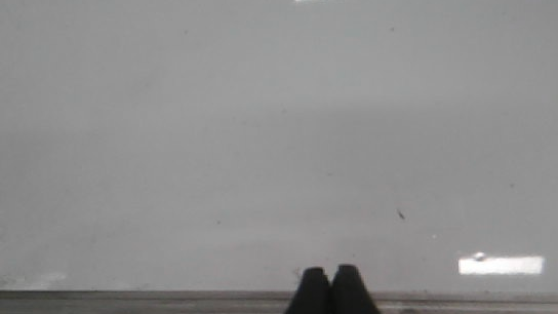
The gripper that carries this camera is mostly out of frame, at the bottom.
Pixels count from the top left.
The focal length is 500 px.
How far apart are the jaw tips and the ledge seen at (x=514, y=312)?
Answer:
7.0cm
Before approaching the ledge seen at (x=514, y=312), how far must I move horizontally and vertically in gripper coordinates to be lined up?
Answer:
right by 5.7cm and down by 2.7cm
